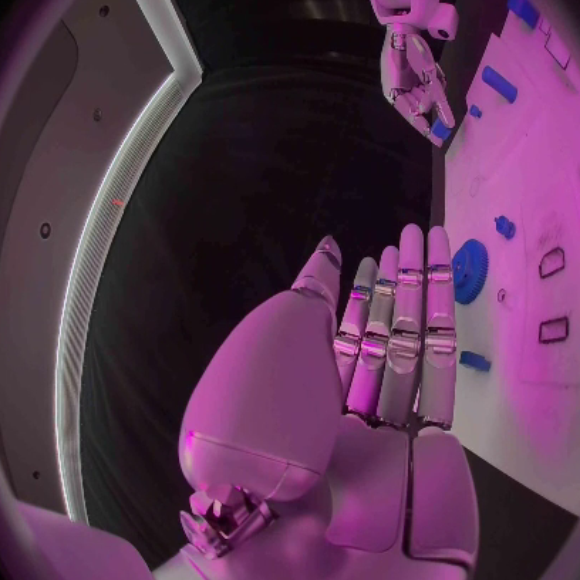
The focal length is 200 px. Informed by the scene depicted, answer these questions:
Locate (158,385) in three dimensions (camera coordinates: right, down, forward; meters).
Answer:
(-0.517, 0.290, 0.622)

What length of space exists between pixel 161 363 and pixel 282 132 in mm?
872

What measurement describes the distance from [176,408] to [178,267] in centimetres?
42.4

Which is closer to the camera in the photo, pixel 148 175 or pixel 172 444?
pixel 172 444

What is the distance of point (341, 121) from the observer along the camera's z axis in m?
0.674

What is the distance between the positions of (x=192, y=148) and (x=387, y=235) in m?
0.925

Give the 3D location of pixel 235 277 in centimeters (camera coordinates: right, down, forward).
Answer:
(-18.3, -3.3, 63.5)

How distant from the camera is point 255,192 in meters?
0.676

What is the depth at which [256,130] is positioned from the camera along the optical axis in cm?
73.5

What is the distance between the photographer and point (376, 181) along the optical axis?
2.000 feet

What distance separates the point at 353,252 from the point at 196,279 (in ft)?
1.785

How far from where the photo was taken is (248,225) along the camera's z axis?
65.8 cm

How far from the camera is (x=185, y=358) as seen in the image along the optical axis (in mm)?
622

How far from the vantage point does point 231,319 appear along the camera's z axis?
0.617m

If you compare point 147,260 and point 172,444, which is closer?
point 172,444

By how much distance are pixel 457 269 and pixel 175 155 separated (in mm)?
1147

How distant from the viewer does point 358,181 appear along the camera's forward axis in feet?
2.034

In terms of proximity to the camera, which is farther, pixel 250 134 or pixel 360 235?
pixel 250 134

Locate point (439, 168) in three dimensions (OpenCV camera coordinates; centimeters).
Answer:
(29.8, -20.3, 28.9)

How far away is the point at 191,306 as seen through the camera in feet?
2.123

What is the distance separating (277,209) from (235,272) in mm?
224
